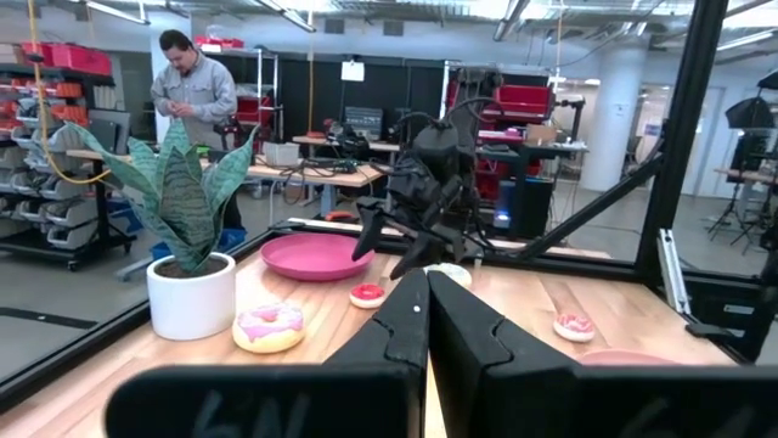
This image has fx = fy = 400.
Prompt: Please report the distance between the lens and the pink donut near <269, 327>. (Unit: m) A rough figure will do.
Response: 0.44 m

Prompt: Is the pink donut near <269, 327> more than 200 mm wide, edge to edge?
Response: no

